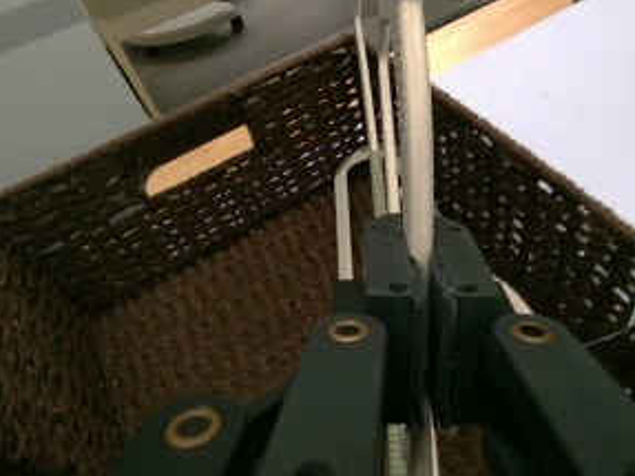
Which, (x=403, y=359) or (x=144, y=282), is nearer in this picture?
(x=403, y=359)

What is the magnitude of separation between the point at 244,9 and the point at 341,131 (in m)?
1.852

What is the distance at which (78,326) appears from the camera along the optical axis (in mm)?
337

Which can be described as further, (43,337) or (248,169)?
(248,169)

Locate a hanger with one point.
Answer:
(414, 129)

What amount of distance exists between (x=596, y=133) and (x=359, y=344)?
1.307ft

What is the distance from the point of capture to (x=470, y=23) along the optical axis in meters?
0.551

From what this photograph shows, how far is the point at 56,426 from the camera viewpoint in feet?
0.817

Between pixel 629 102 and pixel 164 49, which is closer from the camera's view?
pixel 629 102

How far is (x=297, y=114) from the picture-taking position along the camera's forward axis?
347mm

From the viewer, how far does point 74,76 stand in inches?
50.89

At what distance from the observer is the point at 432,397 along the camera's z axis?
0.285 ft

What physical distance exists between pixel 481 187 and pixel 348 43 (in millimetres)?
141

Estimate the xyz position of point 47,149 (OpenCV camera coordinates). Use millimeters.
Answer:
(-735, -244, 1382)

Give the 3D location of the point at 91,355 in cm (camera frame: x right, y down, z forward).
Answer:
(-14.8, 7.7, 33.3)

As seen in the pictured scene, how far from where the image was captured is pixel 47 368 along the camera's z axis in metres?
0.269

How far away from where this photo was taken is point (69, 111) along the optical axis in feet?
4.409

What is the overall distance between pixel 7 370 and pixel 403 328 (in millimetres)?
224
